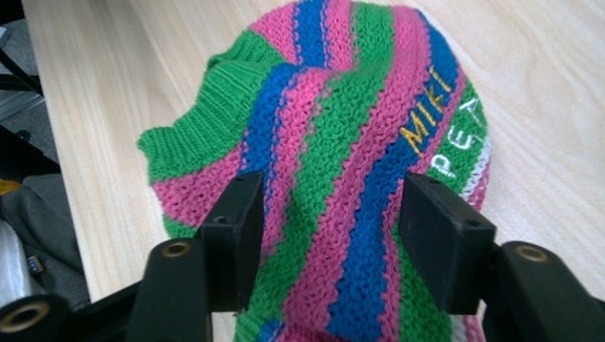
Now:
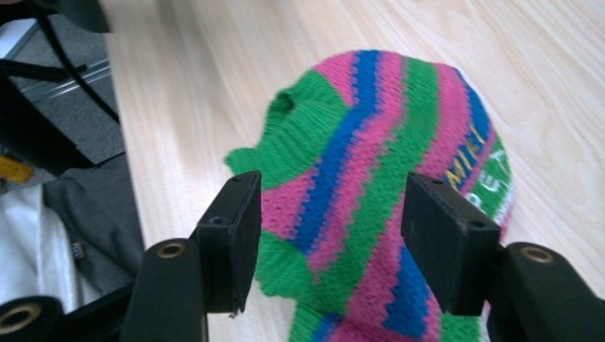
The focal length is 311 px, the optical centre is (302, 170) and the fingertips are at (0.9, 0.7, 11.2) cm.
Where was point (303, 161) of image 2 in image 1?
[229, 136]
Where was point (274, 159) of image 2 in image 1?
[194, 136]
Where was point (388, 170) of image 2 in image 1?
[325, 134]
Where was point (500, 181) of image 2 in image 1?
[473, 136]
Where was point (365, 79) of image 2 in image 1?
[309, 32]
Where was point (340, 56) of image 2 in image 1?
[279, 10]
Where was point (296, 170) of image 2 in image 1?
[222, 147]
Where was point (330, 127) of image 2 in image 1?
[253, 89]
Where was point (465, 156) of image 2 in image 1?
[426, 108]
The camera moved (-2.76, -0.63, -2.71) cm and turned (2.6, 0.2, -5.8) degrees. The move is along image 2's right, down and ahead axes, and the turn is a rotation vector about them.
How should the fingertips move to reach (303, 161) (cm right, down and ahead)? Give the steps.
Same point in image 1: (229, 136)
Lens distortion: small
Corrected for the turn = (229, 136) rotated by (-2.6, -0.2, 5.8) degrees = (231, 143)
Disparity in x = 231 - 303 = -72 px
Pixels from centre = 231 - 302 = -71 px
Depth = (focal length × move right - pixels from centre × move ahead) / disparity = (311 × (-2.76) - (-71) × (-2.71)) / (-72) = (-858.36 - 192.41) / (-72) = -1050.77 / (-72) = 14.6 cm
Right of the camera = (x - centre x) × depth / focal length = (303 - 302) × 14.6 / 311 = 0.0 cm
Down from the camera = (y - centre y) × depth / focal length = (161 - 170) × 14.6 / 311 = -0.4 cm
From the fingertips = (right, down, depth) - fingertips = (0.0, -0.4, 14.6) - (0.9, 0.7, 11.2) = (-0.9, -1.1, 3.4) cm
Would the fingertips close on that exact spot? no
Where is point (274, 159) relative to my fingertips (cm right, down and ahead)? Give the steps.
Same point in image 1: (194, 136)
Lens distortion: small
Corrected for the turn = (194, 136) rotated by (-2.6, -0.2, 5.8) degrees = (197, 139)
Disparity in x = 197 - 274 = -77 px
Pixels from centre = 197 - 302 = -105 px
Depth = (focal length × move right - pixels from centre × move ahead) / disparity = (311 × (-2.76) - (-105) × (-2.71)) / (-77) = (-858.36 - 284.55) / (-77) = -1142.91 / (-77) = 14.8 cm
Right of the camera = (x - centre x) × depth / focal length = (274 - 302) × 14.8 / 311 = -1.3 cm
Down from the camera = (y - centre y) × depth / focal length = (159 - 170) × 14.8 / 311 = -0.5 cm
From the fingertips = (right, down, depth) - fingertips = (-1.3, -0.5, 14.8) - (0.9, 0.7, 11.2) = (-2.2, -1.2, 3.6) cm
Would the fingertips close on that exact spot? no
